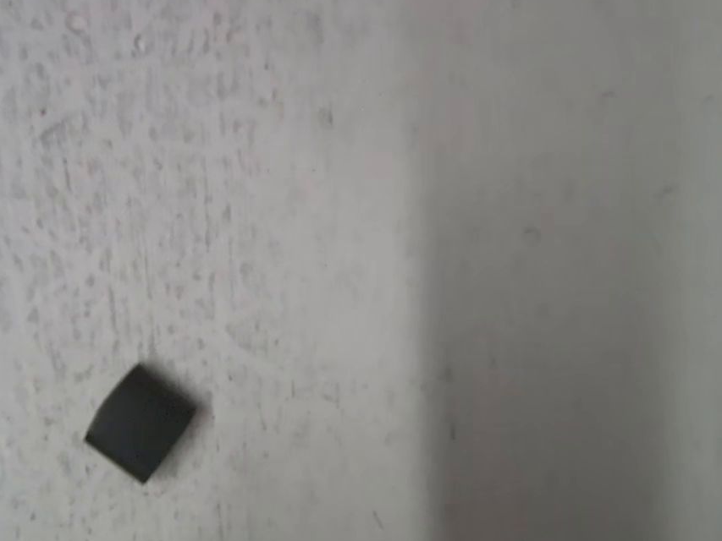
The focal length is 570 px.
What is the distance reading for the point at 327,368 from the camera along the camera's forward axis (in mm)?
116

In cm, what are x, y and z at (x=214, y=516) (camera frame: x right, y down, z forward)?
(-3.0, 4.6, 10.7)

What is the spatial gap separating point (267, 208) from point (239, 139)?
13 mm

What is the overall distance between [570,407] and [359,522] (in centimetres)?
5.4

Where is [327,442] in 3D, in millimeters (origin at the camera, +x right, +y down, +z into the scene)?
(-8, 33, 116)

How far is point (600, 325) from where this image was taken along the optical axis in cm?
14.0

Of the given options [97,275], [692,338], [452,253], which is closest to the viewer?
[97,275]

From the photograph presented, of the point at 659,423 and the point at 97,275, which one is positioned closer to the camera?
the point at 97,275

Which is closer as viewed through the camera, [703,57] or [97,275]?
[97,275]

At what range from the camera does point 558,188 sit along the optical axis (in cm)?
13.6

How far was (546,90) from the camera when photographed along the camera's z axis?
0.444 ft

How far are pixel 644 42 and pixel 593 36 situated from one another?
0.01 metres

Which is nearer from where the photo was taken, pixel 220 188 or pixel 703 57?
pixel 220 188

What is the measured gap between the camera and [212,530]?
0.349 ft

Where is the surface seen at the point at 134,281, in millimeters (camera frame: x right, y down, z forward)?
(-43, 2, 103)

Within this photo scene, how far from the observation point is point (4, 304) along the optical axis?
0.09m

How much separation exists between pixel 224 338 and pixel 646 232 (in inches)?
3.81

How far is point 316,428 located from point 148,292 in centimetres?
4.3

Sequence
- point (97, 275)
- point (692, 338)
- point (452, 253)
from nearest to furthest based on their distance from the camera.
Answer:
point (97, 275), point (452, 253), point (692, 338)

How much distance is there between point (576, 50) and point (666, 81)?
23 millimetres

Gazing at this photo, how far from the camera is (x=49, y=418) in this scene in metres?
0.10

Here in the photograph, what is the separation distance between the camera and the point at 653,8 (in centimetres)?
14.5

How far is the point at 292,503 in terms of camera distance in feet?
0.37
